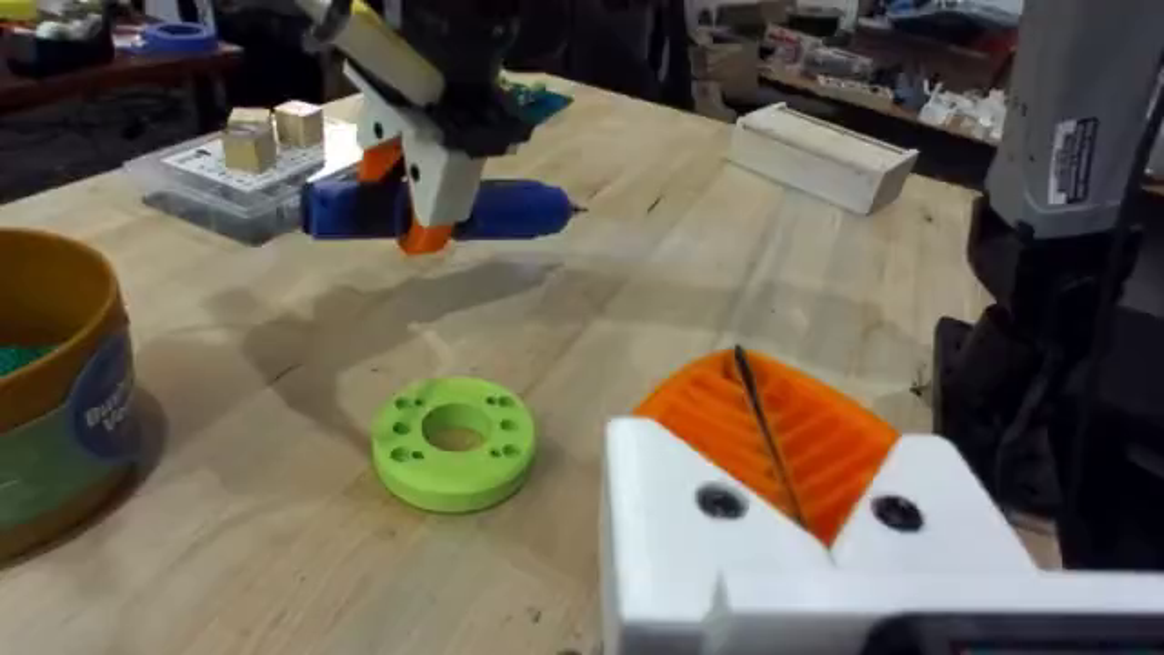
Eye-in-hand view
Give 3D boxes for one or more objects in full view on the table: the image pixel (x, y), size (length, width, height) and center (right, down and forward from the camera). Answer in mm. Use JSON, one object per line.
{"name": "green plastic ring", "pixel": [453, 444], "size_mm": [83, 81, 21], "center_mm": [-69, 65, 359]}

